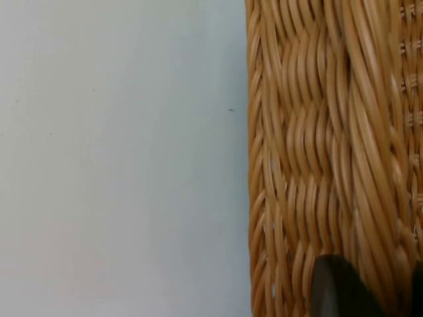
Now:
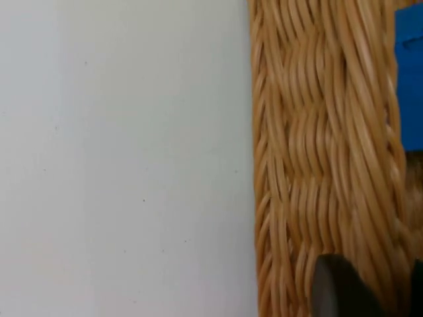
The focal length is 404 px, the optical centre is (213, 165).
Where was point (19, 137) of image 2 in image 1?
out of view
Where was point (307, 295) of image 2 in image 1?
moved
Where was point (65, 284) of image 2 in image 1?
out of view
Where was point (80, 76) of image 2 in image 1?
out of view
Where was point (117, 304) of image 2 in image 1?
out of view
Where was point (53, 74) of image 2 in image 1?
out of view
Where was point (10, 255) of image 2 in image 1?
out of view
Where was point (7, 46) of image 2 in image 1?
out of view
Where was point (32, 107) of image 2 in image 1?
out of view
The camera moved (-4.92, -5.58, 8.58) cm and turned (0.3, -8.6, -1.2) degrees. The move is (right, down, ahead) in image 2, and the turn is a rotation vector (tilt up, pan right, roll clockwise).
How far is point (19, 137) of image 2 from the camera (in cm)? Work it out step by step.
In image 1: out of view, so can't triangulate
Depth by eye ≈ 15.8 cm
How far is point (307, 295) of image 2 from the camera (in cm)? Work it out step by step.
In image 1: it moved, so can't triangulate
Depth by eye ≈ 13.5 cm
